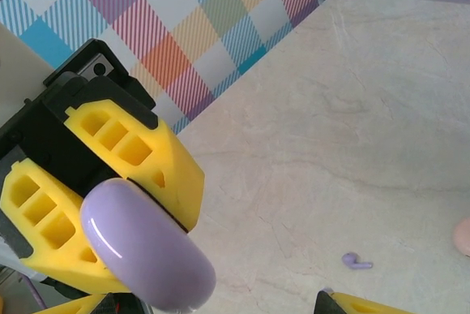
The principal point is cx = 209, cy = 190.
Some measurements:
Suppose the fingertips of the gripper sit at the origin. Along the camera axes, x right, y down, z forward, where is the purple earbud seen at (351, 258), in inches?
(6.7, 1.9, 11.5)

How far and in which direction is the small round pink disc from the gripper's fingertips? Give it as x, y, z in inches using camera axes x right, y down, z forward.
(10.2, 0.6, 9.2)

